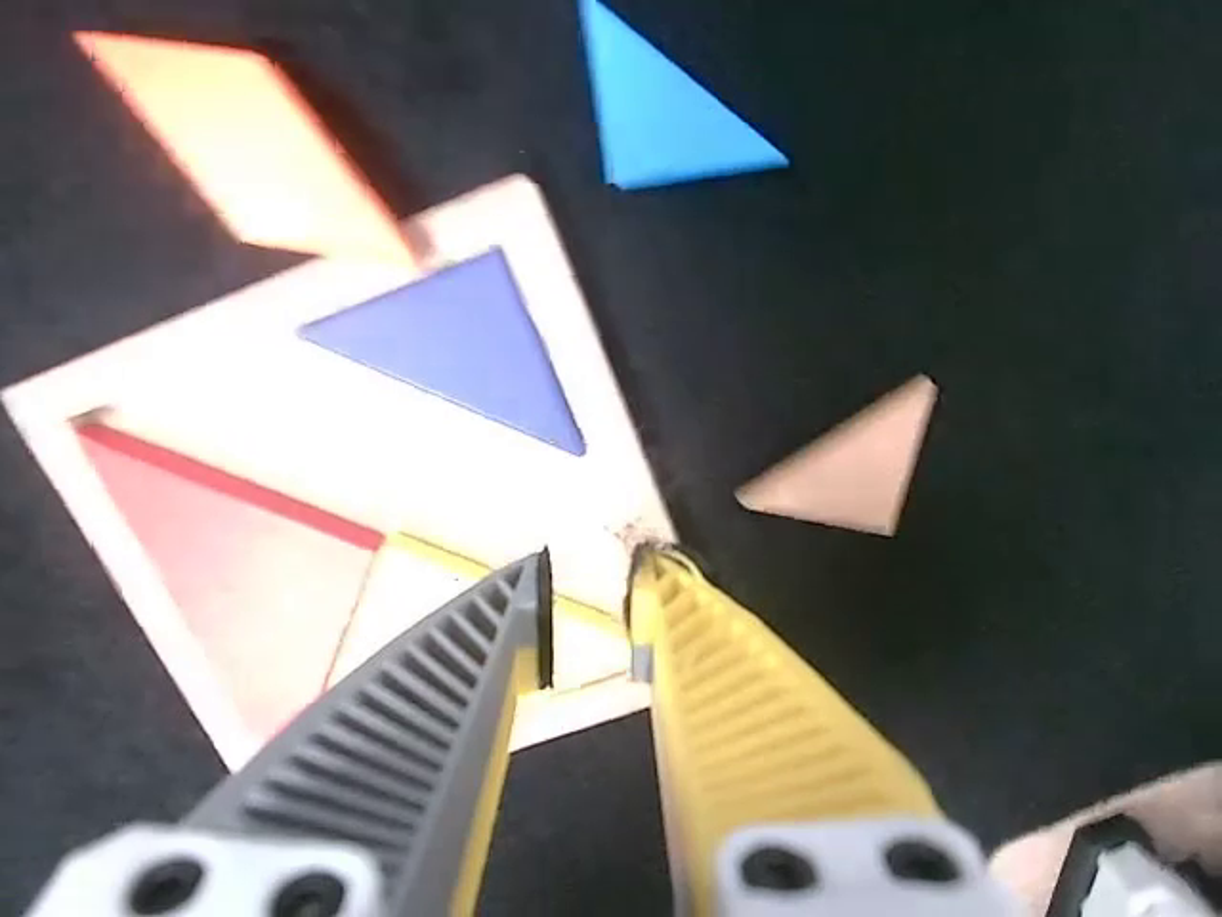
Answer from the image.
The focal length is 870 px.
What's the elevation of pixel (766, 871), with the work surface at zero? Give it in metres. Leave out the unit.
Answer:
0.121
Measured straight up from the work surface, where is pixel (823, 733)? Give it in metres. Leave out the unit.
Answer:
0.102
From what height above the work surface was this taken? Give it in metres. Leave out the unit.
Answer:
0.179
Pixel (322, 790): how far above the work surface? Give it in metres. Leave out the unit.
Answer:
0.111
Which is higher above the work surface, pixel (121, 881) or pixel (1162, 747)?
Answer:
pixel (121, 881)
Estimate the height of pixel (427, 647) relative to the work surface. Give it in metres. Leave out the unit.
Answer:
0.087
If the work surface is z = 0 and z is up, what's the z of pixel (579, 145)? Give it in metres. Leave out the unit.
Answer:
0.000
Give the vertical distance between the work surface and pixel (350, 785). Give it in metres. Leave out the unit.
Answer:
0.110
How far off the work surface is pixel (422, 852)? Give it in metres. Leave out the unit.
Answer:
0.118
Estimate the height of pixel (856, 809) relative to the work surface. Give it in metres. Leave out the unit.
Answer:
0.113
